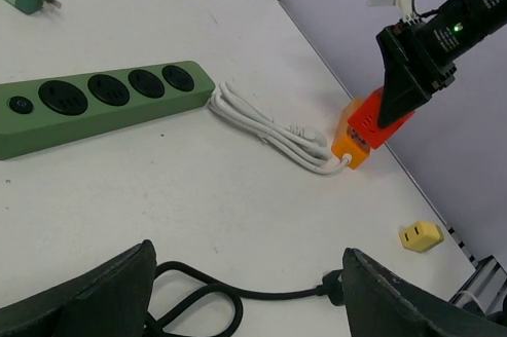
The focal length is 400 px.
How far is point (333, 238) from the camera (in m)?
0.480
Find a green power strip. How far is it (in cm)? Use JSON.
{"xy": [24, 117], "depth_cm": 29.2}
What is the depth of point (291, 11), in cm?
88.4
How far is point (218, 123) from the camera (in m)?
0.472
